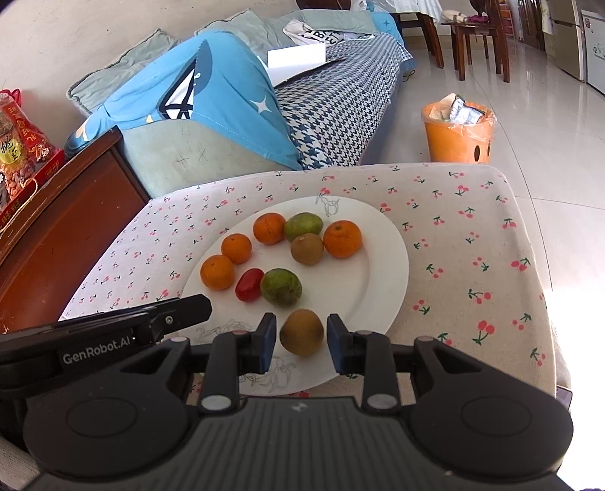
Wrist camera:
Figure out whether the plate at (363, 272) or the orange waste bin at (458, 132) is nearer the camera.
the plate
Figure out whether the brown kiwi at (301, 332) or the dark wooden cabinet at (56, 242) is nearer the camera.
the brown kiwi
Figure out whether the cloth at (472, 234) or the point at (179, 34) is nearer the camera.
the cloth at (472, 234)
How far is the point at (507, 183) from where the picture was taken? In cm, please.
approximately 23.1 centimeters
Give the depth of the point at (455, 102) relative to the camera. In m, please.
approximately 0.531 meters
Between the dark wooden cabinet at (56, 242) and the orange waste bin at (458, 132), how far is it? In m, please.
approximately 0.830 meters
